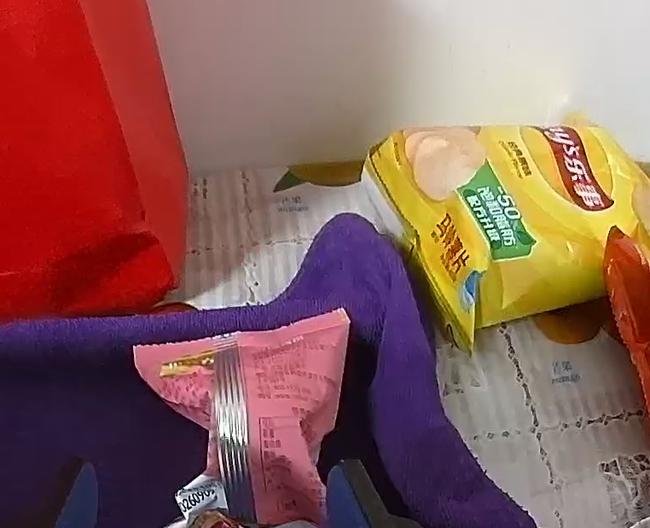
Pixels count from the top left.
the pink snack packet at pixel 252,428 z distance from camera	14.7 cm
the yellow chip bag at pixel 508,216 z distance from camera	22.2 cm
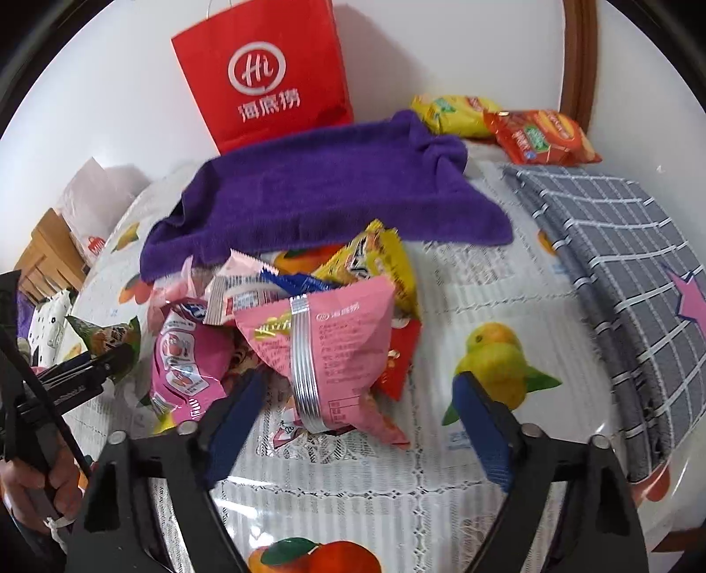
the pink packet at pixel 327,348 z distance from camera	10.9 cm
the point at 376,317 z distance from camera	11.4 cm
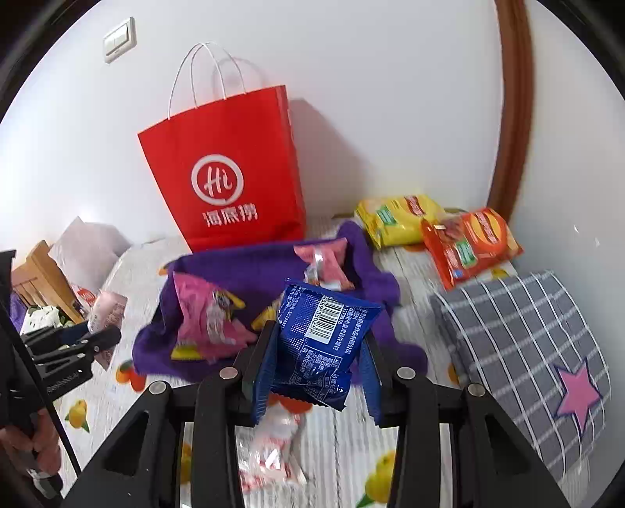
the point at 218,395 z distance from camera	6.4 cm
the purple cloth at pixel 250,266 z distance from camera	39.1 cm
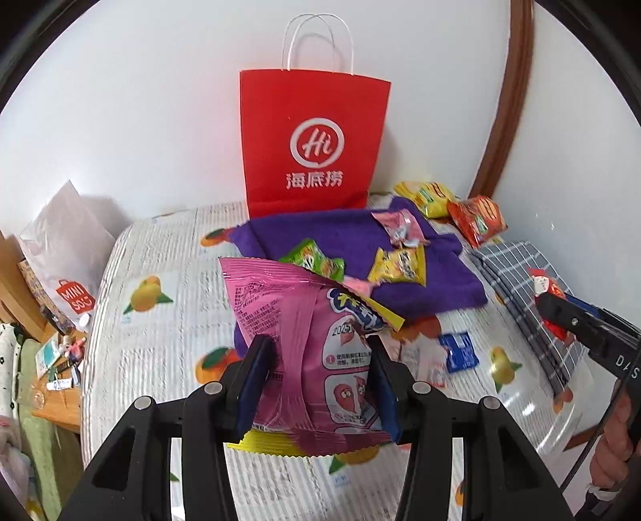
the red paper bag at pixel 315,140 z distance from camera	32.9 cm
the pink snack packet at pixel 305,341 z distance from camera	10.2 cm
